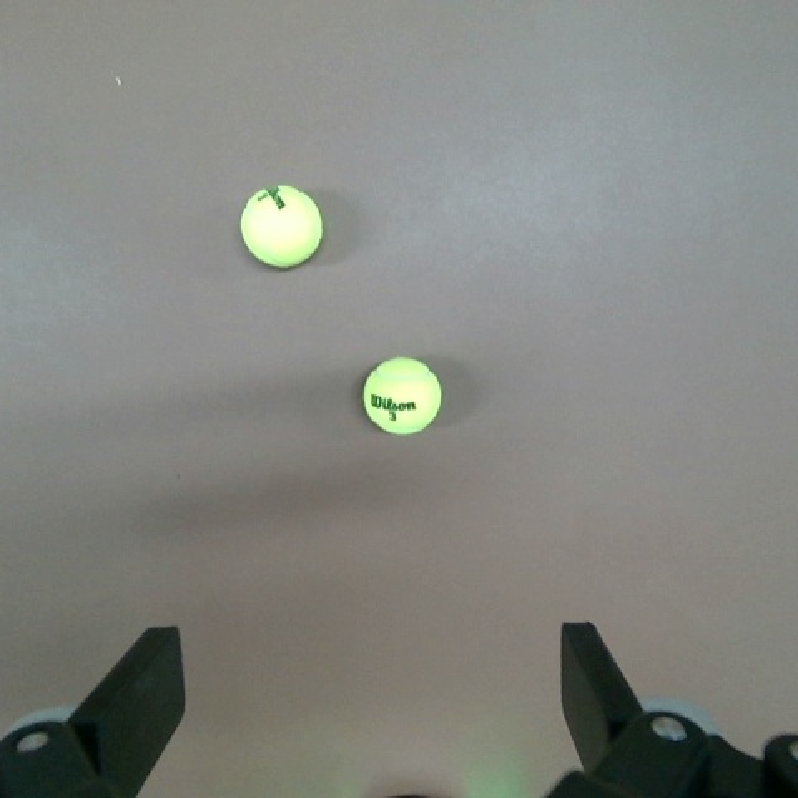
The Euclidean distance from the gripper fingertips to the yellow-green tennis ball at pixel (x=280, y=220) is 16.8 in.
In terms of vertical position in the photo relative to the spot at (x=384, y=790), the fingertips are further up.
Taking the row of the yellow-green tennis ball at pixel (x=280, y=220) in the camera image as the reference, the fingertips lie below it.
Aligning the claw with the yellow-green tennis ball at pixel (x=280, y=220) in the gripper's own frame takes 3.7 in to the left and 6.5 in up.
